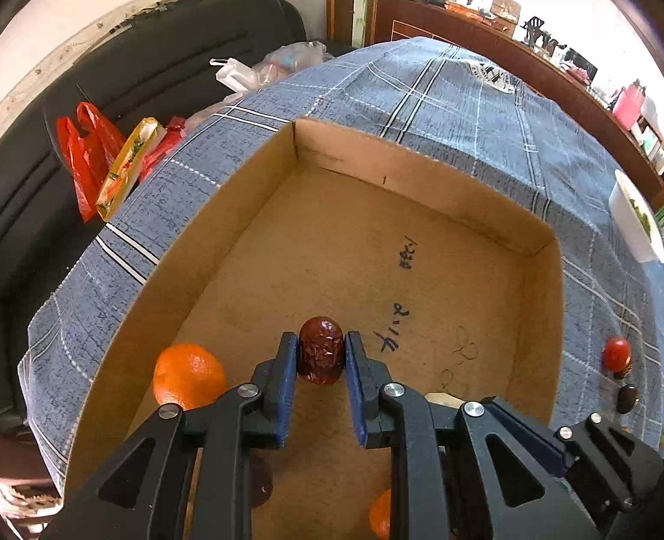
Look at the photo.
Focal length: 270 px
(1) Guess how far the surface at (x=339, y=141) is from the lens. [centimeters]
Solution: 16.3
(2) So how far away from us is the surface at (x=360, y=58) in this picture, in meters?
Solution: 0.265
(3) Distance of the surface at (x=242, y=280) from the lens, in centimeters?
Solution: 14.1
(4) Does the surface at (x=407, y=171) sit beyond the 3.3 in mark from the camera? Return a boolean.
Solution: True
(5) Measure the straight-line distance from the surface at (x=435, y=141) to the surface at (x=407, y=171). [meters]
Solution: 0.084
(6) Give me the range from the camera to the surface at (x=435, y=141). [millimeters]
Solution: 210
